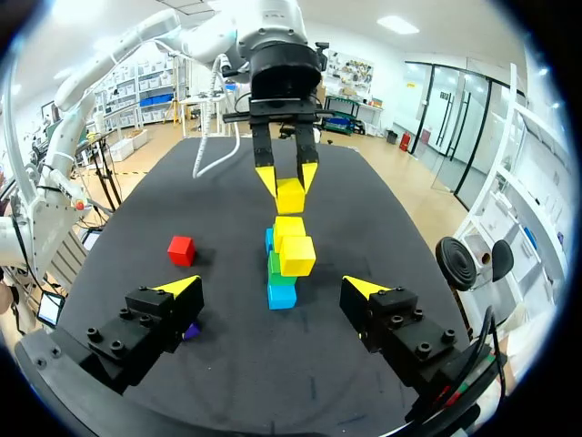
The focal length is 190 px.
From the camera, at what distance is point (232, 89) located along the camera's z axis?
8.769 feet

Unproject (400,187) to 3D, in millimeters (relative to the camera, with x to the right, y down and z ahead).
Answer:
(1630, -328, 2188)

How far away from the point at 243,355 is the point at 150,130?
448.0cm

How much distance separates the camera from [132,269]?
22.2 cm

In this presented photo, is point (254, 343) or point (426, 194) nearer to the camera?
point (254, 343)

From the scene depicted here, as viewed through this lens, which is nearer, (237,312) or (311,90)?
(311,90)

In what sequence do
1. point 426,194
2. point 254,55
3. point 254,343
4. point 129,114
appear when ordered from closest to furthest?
point 254,55, point 254,343, point 426,194, point 129,114

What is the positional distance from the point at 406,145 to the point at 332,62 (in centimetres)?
253.7

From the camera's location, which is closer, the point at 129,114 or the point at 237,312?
the point at 237,312

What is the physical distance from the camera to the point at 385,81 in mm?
3333

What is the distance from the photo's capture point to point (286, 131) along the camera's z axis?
9.674 ft

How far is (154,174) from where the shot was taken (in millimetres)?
429

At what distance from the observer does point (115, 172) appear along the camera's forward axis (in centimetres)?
184.7

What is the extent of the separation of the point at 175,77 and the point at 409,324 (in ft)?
15.360

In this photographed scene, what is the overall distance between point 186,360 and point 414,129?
5059 millimetres

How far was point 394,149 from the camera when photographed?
3486 millimetres

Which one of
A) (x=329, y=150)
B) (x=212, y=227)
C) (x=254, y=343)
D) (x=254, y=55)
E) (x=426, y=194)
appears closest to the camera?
(x=254, y=55)

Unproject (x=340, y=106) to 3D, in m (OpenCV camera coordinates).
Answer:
(1.362, -2.321, 3.619)

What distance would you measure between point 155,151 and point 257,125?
2.889 metres

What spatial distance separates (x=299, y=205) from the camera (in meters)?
0.225

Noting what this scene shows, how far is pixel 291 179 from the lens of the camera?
0.760 feet

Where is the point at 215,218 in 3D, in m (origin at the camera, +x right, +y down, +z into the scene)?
(-0.113, 0.011, 0.331)

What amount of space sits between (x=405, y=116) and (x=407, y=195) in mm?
3047
